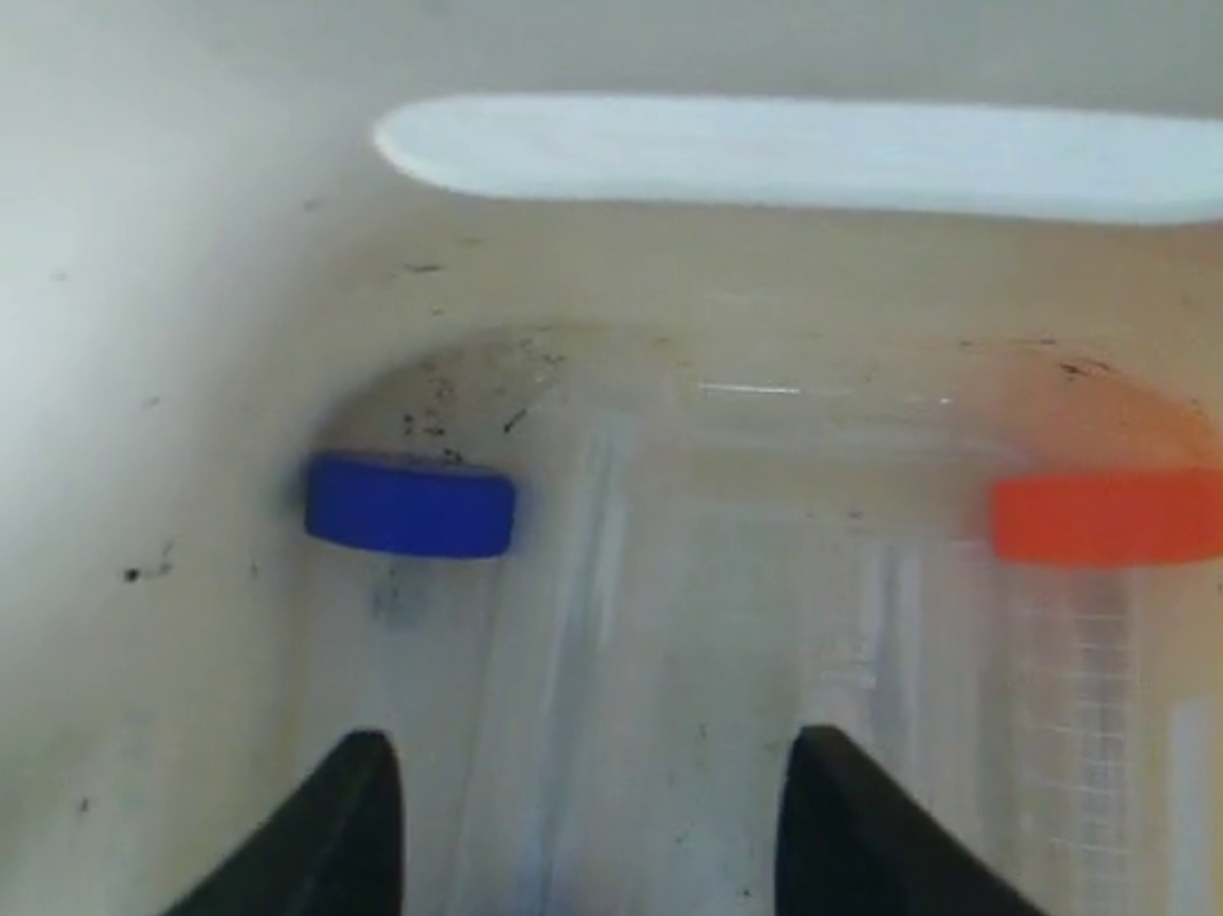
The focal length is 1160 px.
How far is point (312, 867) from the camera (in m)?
0.089
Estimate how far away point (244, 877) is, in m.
0.086
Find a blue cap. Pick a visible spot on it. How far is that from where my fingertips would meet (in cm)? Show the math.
Where the fingertips would meet: at (593, 811), depth ~ 12.0 cm
Blue cap: at (395, 506), depth ~ 18.5 cm
Forward = object depth - fingertip depth = 18.5 - 12.0 = 6.5 cm
Right of the fingertips ~ -3.2 cm
Down from the fingertips ~ -3.1 cm
Total distance = sqrt(forward**2 + right**2 + down**2) = sqrt(6.5**2 + (-3.2)**2 + (-3.1)**2) = 7.9 cm
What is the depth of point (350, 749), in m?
0.112
